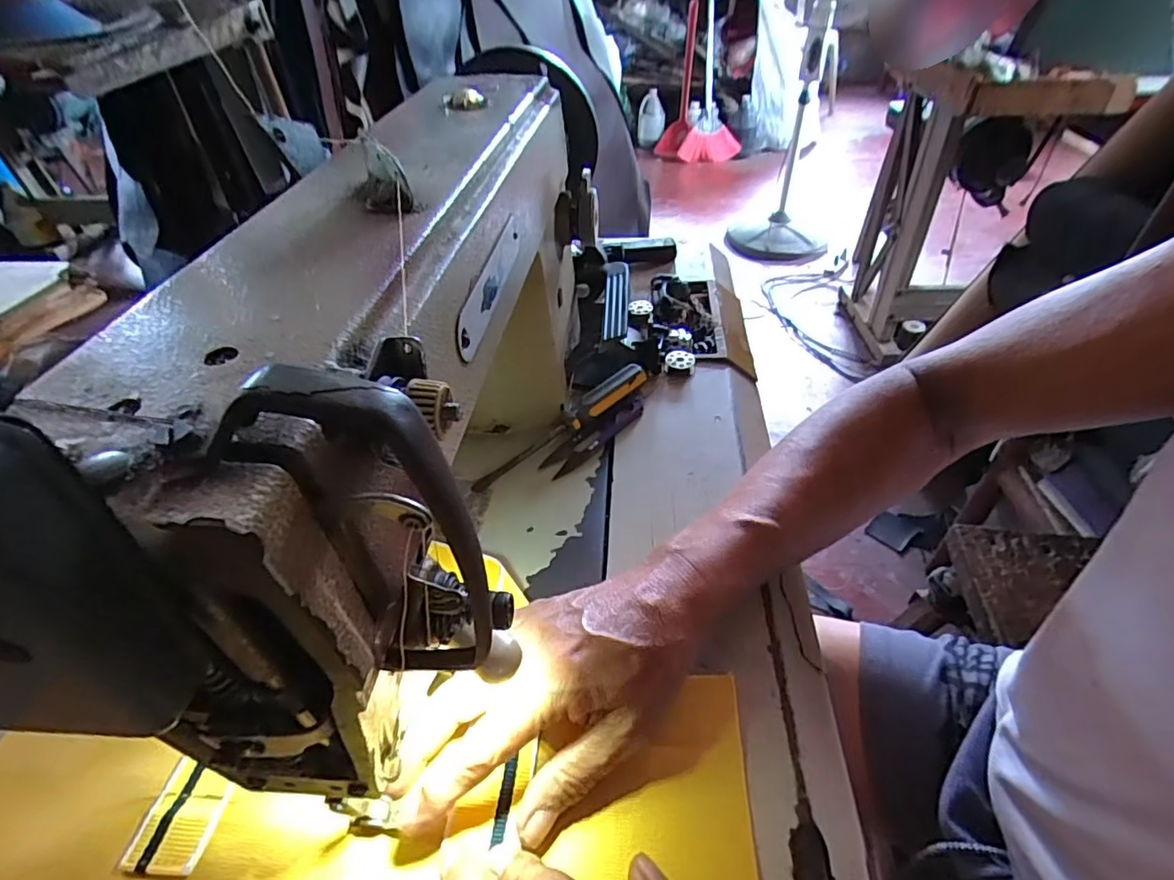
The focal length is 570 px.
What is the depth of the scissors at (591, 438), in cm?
43.2
